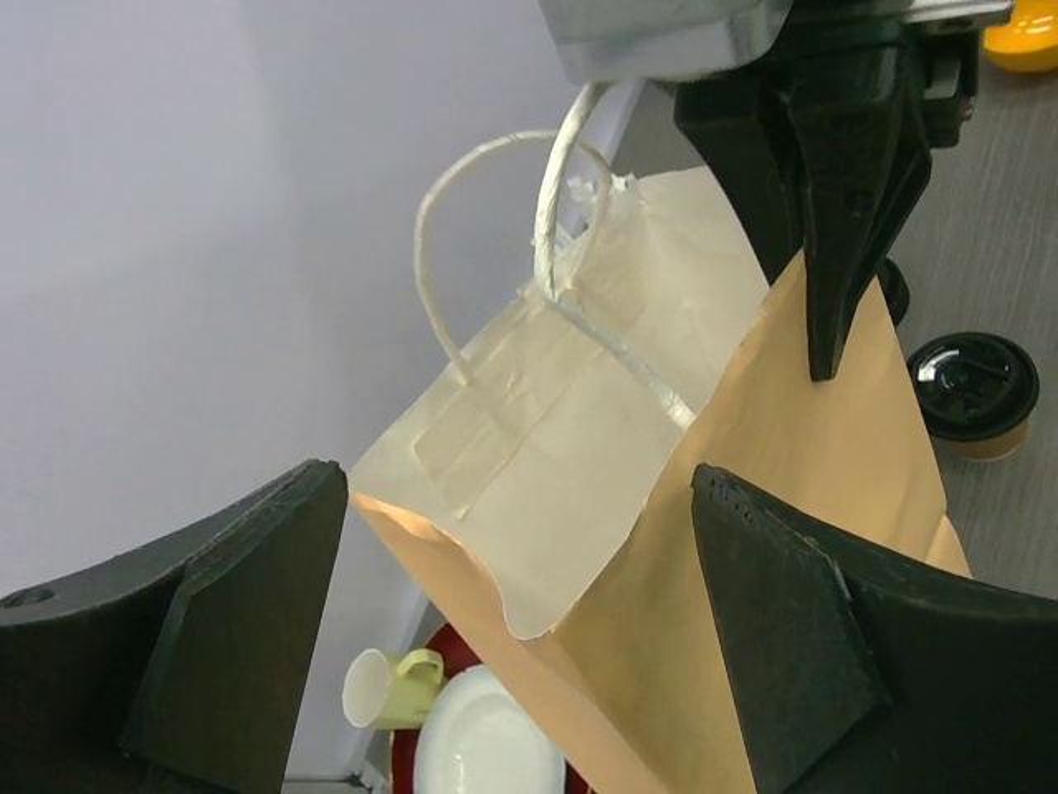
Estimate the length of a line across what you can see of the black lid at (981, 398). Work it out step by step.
Actual size ≈ 8.2 cm
Endpoints: (960, 333), (993, 435)
Size in pixels = √((993 - 960)² + (435 - 333)²) = 107 px
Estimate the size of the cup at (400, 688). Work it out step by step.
Actual size ≈ 11.5 cm
Endpoints: (344, 688), (440, 688)
Size in pixels = 440 - 344 = 96 px
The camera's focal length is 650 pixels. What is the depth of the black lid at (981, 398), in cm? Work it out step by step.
Distance = focal length · actual size / size in pixels = 650 · 8.2 / 107 = 49.8 cm
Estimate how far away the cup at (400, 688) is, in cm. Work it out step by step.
Distance = focal length · actual size / size in pixels = 650 · 11.5 / 96 = 77.9 cm
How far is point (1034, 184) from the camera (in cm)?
60.9
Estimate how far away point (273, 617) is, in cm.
10.9
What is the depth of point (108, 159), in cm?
61.0
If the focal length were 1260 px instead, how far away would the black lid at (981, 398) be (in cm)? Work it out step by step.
Distance = focal length · actual size / size in pixels = 1260 · 8.2 / 107 = 96.6 cm
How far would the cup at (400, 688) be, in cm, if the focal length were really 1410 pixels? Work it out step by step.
Distance = focal length · actual size / size in pixels = 1410 · 11.5 / 96 = 168.9 cm
